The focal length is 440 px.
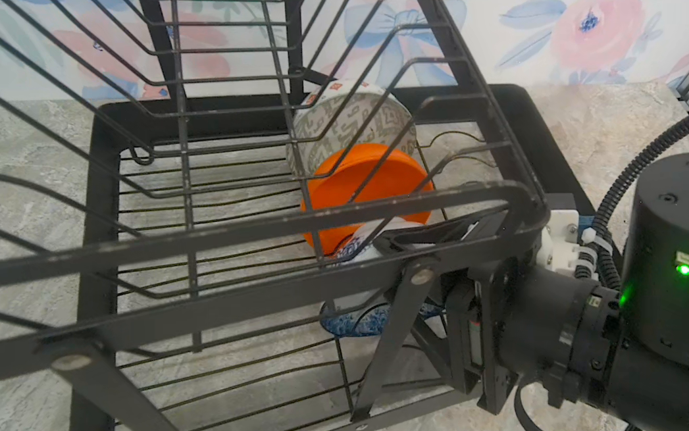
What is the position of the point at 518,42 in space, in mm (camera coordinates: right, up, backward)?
(228, 211, -543)

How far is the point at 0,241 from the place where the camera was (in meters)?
0.420

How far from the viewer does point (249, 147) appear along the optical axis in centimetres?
46.3

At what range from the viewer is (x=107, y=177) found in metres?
0.406

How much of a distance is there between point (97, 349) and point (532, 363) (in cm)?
16.8

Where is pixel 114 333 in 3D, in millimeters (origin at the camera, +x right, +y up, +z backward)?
(-59, -29, -134)

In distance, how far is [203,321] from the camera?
0.465 feet

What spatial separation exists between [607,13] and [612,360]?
526 mm

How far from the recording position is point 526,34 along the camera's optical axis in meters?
0.535

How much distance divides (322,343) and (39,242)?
241 mm

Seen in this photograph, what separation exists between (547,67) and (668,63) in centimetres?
22.0

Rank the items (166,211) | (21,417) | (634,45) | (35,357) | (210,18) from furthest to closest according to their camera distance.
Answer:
(634,45), (210,18), (166,211), (21,417), (35,357)

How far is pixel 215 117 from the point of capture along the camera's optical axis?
44.6 cm

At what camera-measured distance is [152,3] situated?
13.83 inches

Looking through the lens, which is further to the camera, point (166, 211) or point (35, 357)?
point (166, 211)

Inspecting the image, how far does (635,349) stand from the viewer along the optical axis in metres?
0.155

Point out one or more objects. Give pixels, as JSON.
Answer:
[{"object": "black wire dish rack", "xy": [93, 414]}]

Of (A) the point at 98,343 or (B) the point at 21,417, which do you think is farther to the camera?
(B) the point at 21,417
